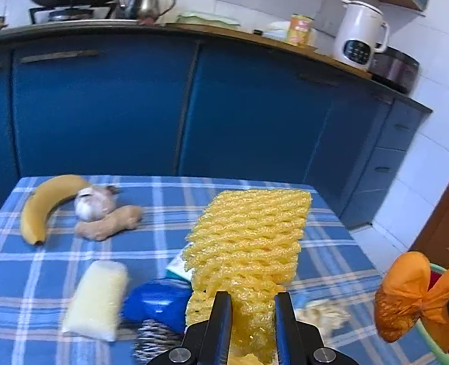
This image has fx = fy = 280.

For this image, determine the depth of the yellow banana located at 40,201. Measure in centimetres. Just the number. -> 31.8
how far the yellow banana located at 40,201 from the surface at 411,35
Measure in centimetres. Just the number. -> 173.0
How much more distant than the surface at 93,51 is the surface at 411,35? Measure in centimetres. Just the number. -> 71.2
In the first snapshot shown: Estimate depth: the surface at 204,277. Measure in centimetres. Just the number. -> 12.5
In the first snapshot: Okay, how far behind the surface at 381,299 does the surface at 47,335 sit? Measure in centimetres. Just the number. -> 4.7
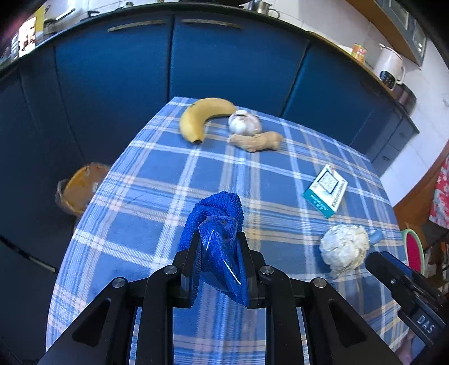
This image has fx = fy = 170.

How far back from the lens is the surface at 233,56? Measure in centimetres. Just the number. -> 36.2
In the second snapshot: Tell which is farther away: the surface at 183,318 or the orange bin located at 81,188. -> orange bin located at 81,188
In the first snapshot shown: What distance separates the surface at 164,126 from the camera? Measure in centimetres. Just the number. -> 62.3
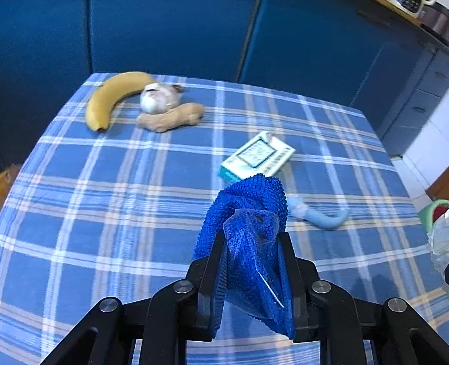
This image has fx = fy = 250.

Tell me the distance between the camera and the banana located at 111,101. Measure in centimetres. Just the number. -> 31.4
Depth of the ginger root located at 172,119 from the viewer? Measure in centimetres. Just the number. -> 30.8
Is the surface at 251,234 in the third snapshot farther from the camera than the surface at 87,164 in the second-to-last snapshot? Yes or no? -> No.
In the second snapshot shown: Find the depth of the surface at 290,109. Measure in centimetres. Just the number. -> 51.6
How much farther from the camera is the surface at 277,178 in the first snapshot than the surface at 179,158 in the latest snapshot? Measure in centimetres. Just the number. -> 61.4
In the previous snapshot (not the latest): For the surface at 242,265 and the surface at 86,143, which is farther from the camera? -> surface at 86,143
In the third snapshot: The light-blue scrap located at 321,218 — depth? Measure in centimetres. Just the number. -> 24.8
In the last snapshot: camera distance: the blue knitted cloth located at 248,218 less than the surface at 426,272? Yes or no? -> Yes.
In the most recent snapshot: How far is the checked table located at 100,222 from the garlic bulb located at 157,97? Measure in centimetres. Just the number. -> 18.2
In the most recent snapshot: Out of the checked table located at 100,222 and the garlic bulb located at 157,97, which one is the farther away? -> garlic bulb
